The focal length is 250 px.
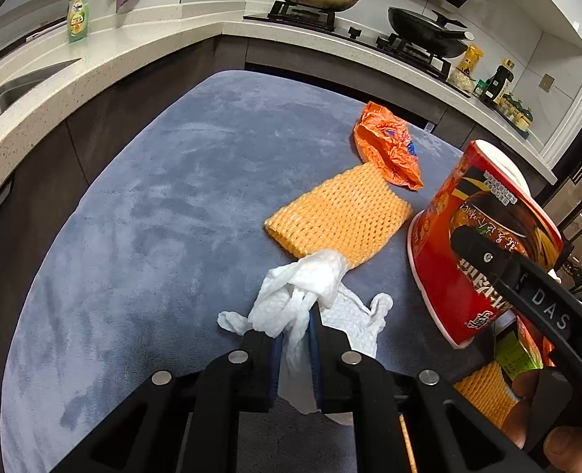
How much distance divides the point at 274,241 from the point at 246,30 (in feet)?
2.068

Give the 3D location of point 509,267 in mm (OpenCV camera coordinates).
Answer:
(127, 17, 105)

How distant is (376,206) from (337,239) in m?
0.063

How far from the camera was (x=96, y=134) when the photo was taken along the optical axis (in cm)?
26.8

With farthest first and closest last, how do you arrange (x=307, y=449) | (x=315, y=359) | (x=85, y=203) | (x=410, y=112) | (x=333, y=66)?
(x=410, y=112), (x=333, y=66), (x=85, y=203), (x=307, y=449), (x=315, y=359)

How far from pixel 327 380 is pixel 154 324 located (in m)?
0.109

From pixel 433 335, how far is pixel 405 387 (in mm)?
124

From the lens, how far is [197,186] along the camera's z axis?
19.2 cm

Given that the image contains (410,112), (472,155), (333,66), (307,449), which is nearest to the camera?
(307,449)

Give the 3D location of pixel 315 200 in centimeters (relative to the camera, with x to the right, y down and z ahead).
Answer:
(1.8, -2.6, 18.2)

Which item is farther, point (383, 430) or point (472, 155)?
point (472, 155)

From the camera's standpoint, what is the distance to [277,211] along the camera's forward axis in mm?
176

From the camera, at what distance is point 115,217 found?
0.158 meters

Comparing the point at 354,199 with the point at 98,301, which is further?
the point at 354,199

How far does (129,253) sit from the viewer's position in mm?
146

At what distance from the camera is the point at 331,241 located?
167 mm

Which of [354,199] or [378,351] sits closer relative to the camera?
[378,351]

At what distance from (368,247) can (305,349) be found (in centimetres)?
10.2

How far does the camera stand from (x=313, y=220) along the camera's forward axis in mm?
171

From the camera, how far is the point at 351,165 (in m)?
0.255

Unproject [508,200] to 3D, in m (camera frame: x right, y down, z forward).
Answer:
(0.125, -0.022, 0.104)

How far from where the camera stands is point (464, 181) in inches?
5.23

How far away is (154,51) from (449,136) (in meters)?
0.805
